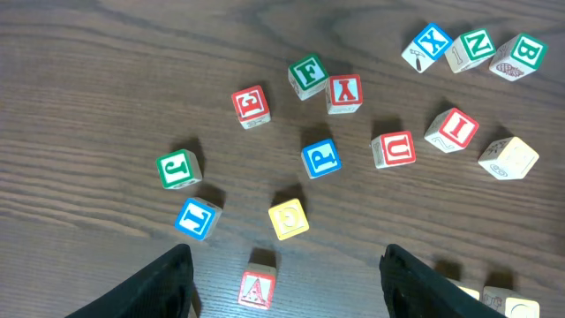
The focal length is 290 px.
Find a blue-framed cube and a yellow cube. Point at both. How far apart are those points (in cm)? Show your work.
Blue-framed cube: pixel (320, 155), depth ≈ 26.9 cm
Yellow cube: pixel (287, 215), depth ≈ 26.2 cm
Gap across the image ≈ 6.3 cm
Depth gap = 26.9 - 26.2 = 0.7 cm
Straight-line distance = √(gap across the image² + depth gap²) = √(6.3² + 0.7²) = 6.3 cm
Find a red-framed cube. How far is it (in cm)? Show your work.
Location: (250, 102)
Edges: (236, 112), (266, 102)
Apparent size = √((266 - 236)² + (112 - 102)²) = 32 px
Physical size ≈ 3.0 cm
Depth = focal length × physical size / apparent size = 290 × 3.0 / 32 = 27.2 cm
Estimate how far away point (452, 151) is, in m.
0.300
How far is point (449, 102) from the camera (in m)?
0.306
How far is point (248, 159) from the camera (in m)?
0.299
